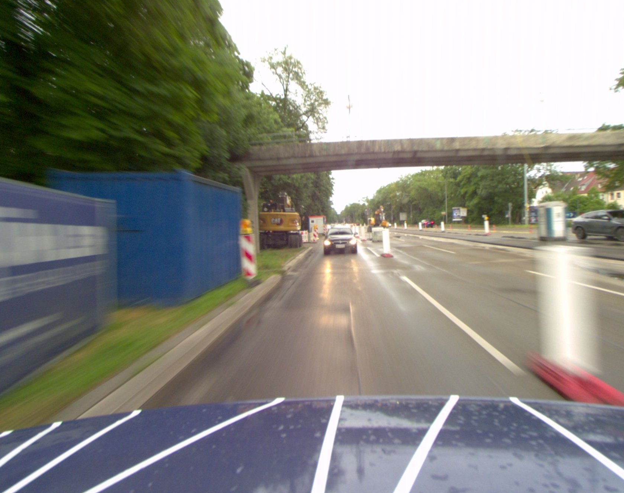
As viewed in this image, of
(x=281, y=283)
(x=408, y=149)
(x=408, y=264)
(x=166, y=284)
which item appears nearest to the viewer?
(x=166, y=284)

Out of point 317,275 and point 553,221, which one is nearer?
point 317,275

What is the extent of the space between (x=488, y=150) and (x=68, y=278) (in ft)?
58.0

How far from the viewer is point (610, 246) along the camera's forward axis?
1416 cm

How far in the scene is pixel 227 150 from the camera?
1602 centimetres

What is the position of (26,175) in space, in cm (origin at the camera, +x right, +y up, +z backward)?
(-691, 175, -887)

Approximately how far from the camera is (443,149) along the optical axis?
16.4 metres

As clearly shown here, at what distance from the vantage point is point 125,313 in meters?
6.10

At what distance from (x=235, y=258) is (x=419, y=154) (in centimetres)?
1200

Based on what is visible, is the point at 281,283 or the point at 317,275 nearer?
the point at 281,283

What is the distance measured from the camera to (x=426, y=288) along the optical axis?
8.19 metres

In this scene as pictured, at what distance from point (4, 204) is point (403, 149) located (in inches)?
626

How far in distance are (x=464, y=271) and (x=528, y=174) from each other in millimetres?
51274

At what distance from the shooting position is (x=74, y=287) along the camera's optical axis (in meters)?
4.32

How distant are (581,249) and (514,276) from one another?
797 centimetres

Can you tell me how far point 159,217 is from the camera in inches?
271

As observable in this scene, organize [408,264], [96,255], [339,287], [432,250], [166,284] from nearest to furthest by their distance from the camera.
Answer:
[96,255] < [166,284] < [339,287] < [408,264] < [432,250]

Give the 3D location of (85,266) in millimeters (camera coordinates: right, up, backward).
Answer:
(-2856, -245, -4623)

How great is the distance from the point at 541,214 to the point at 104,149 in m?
21.5

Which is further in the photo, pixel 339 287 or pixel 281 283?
pixel 281 283

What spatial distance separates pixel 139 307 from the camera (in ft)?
20.0

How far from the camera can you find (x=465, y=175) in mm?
59151

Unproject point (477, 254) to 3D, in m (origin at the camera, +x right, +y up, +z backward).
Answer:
(7.39, -0.36, -14.41)
